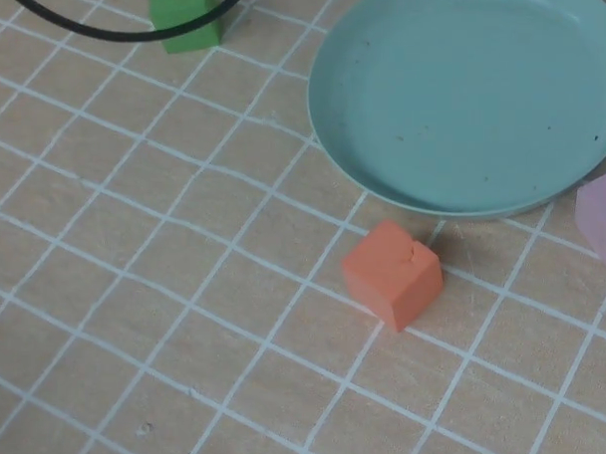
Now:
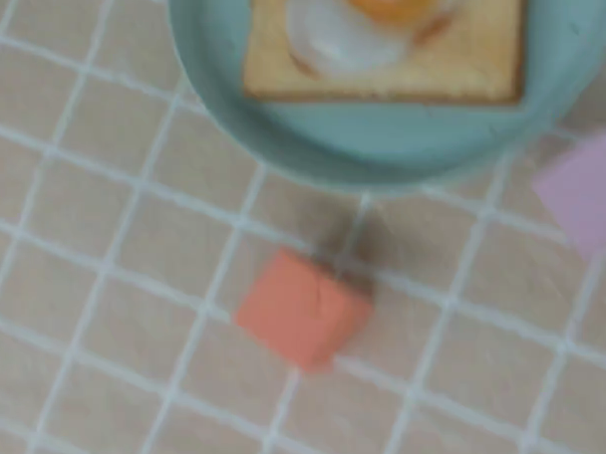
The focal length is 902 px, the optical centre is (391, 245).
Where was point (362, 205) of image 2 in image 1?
[441, 221]
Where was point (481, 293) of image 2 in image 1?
[530, 288]
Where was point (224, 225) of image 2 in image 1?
[331, 226]
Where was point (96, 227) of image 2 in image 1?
[228, 220]
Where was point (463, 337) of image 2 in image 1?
[513, 318]
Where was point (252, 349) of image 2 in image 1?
[340, 315]
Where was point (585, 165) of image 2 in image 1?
out of view
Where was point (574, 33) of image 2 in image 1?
out of view
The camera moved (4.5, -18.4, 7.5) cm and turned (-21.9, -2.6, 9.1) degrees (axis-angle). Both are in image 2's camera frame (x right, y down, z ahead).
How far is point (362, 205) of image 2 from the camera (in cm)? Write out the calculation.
In image 1: (441, 221)
Lens distortion: small
Corrected for the turn = (441, 221) rotated by (21.9, 2.6, -9.1) degrees = (455, -157)
Parallax in y = -157 − 205 = -362 px
Pixels from centre = -157 − 245 = -402 px
Depth = (focal length × move down − pixels from centre × move ahead) ÷ parallax = (902 × (-18.4) − (-402) × 7.5) ÷ (-362) = (-16596.8 − (-3015)) ÷ (-362) = -13581.8 ÷ (-362) = 37.5 cm
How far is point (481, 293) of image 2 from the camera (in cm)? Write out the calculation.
In image 1: (530, 288)
Lens distortion: small
Corrected for the turn = (530, 288) rotated by (21.9, 2.6, -9.1) degrees = (559, -97)
Parallax in y = -97 − 293 = -390 px
Pixels from centre = -97 − 245 = -342 px
Depth = (focal length × move down − pixels from centre × move ahead) ÷ parallax = (902 × (-18.4) − (-342) × 7.5) ÷ (-390) = (-16596.8 − (-2565)) ÷ (-390) = -14031.8 ÷ (-390) = 36.0 cm
